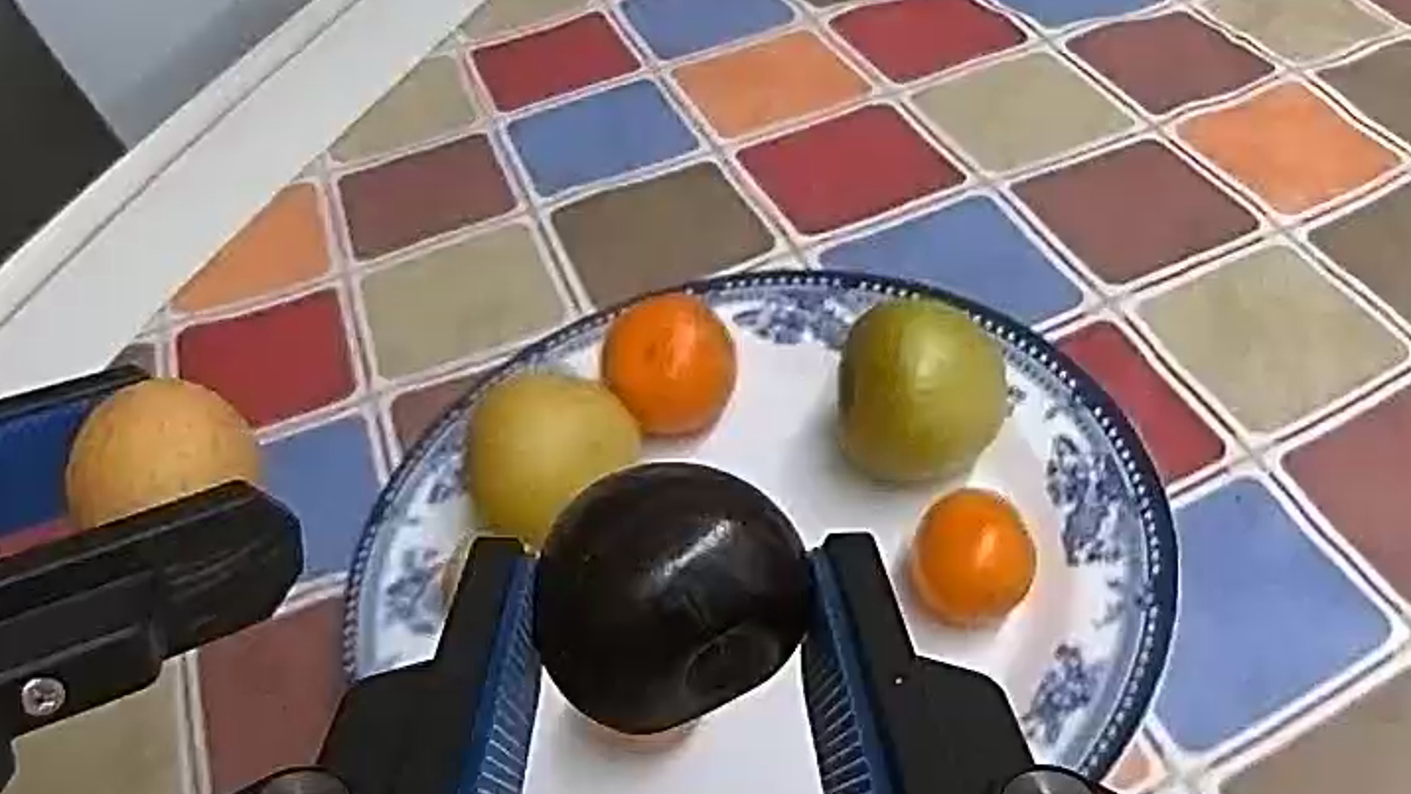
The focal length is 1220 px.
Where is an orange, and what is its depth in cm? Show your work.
Pixel: (668, 360)
Edge pixels: (626, 308), (715, 416)
Size in the image = sqrt((715 - 626)^2 + (416 - 308)^2) = 140 px
Real size: about 4.0 cm
Distance from the camera = focal length * real size / size in the image = 1220 * 4.0 / 140 = 34.9 cm
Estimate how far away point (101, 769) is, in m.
0.293
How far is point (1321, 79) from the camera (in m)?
0.445
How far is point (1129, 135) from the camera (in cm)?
43.9
